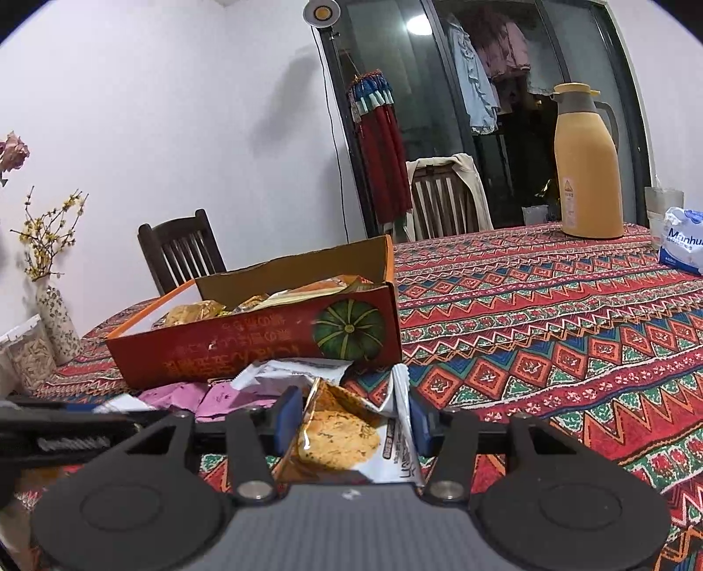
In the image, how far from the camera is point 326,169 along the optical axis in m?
1.851

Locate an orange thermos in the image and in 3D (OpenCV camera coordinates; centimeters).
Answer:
(587, 163), at (42.7, -28.0, 43.2)

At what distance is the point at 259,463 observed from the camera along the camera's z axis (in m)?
0.065

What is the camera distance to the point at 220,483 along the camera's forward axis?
0.177 metres

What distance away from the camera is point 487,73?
2.108m

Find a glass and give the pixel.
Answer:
[664,207]

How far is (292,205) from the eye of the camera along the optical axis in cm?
192.4

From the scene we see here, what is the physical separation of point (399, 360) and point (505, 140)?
12.061 feet

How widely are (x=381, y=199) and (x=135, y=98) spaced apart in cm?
121.9

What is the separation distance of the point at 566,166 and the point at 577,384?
1.666ft

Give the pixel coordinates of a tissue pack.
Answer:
(683, 242)

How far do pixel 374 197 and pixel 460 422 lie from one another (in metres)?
1.620

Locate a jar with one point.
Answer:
(29, 356)

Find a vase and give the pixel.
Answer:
(55, 316)

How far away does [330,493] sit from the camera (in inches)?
2.16

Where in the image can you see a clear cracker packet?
(347, 433)

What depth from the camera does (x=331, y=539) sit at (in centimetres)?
4.3

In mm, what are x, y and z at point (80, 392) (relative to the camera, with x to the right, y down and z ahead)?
(-396, 110, 343)

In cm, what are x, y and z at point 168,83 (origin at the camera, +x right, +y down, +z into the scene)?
(-80.3, -101.9, 97.8)

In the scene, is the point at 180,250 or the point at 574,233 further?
the point at 180,250

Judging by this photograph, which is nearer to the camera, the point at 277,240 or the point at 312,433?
the point at 312,433

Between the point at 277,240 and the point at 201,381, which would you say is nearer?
the point at 201,381

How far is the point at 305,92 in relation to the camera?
1.657 meters
